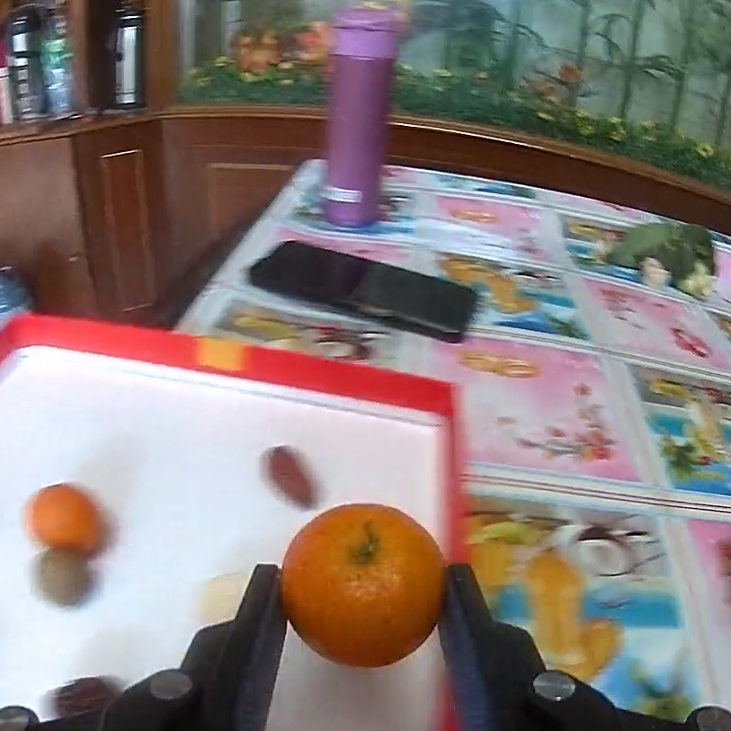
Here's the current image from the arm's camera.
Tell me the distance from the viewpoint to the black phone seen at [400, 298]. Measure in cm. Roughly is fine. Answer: It's 39 cm away.
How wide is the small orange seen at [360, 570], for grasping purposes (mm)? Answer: 32 mm, roughly.
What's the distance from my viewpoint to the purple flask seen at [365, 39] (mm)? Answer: I'd estimate 397 mm.
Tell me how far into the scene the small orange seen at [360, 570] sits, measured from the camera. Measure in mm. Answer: It's roughly 101 mm from the lens.
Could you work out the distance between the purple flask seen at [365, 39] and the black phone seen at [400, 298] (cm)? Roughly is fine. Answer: Approximately 25 cm.
